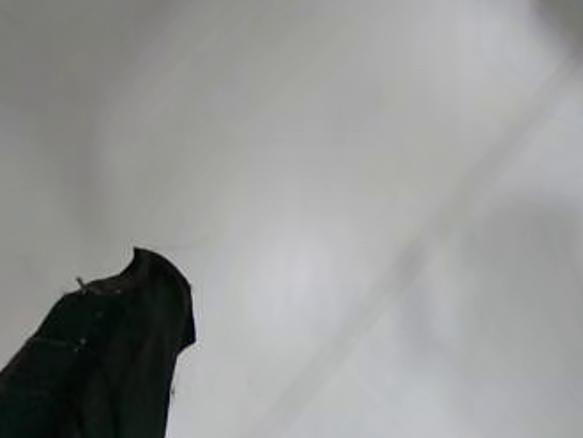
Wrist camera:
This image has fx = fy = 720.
how far away is the point at (536, 403) from the camera in this shot
Round it. Write numbers in words.

Forty-five centimetres.

How far away does the point at (495, 126) sit from the point where this was shot? Round it. Write numbers in words.

Forty-five centimetres.

Assess if the point at (539, 122) is at a larger distance from the camera than the point at (297, 126). Answer yes or no.

No.

what depth is the point at (258, 198) at
Round it. Write numbers in words.

Fifty-two centimetres.

How far away does the point at (334, 92) sit from the point where this was shot? Round it. Write numbers in words.

Forty-nine centimetres.

Distance of the point at (417, 336) relative to the point at (536, 403)? Round it. Write numbers in words.

Nine centimetres.

